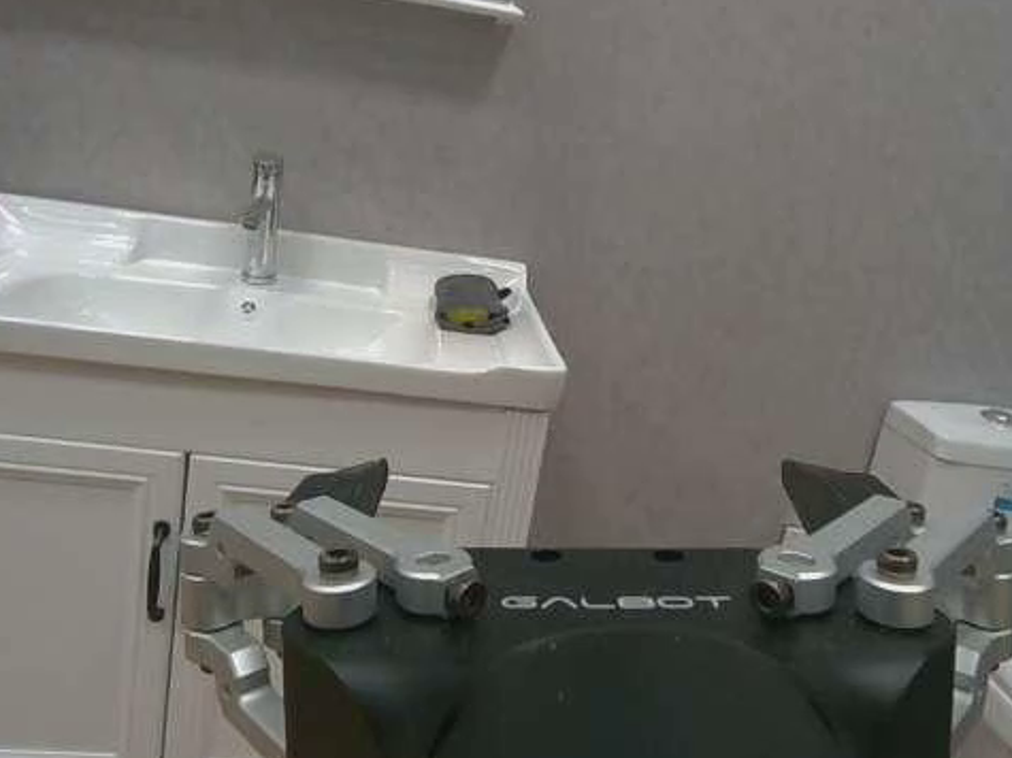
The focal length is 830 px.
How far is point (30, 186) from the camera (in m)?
1.25
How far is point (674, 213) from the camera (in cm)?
137.3
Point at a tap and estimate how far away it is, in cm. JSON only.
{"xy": [260, 216], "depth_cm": 120.2}
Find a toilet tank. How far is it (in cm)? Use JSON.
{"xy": [955, 458], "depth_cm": 134.0}
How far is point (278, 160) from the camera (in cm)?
119.6
